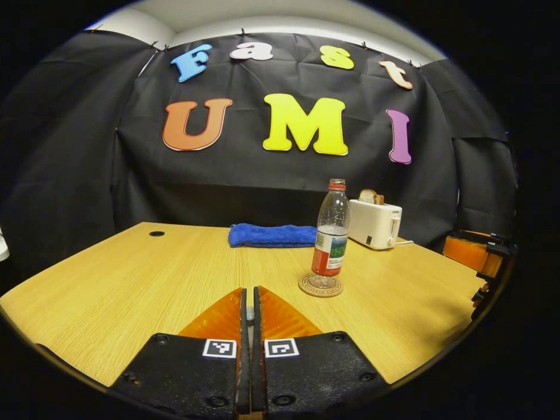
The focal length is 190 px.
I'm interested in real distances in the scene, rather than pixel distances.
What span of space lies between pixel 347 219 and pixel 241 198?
48.3cm

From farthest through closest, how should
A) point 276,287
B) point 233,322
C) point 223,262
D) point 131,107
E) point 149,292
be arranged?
point 131,107, point 223,262, point 276,287, point 149,292, point 233,322

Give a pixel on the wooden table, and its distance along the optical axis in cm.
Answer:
(125, 286), 22.3 cm

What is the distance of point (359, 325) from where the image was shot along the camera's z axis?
0.21 m

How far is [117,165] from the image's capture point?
61.4 centimetres

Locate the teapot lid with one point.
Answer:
(249, 315)

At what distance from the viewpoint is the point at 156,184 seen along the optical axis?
0.67 metres

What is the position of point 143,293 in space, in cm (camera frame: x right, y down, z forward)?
(-22.6, 16.4, 22.3)

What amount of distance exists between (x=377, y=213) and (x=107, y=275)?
739mm

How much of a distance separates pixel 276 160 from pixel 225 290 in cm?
57.3

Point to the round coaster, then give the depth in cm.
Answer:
(321, 286), 32.8 cm

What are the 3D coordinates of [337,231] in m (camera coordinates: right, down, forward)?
(0.101, 0.041, 0.314)

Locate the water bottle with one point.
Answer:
(331, 234)

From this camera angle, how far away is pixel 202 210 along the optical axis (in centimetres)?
70.6

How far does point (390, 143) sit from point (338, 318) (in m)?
0.84

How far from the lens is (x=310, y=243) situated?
1.917ft

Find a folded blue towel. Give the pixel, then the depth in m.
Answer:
(272, 235), 0.577 m

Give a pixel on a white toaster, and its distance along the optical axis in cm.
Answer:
(374,225), 54.9 cm

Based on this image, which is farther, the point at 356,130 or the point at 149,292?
the point at 356,130

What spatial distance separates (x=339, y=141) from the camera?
716mm

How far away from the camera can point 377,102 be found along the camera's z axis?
0.70 metres

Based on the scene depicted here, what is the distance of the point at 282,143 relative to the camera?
2.323 feet

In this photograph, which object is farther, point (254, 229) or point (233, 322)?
point (254, 229)
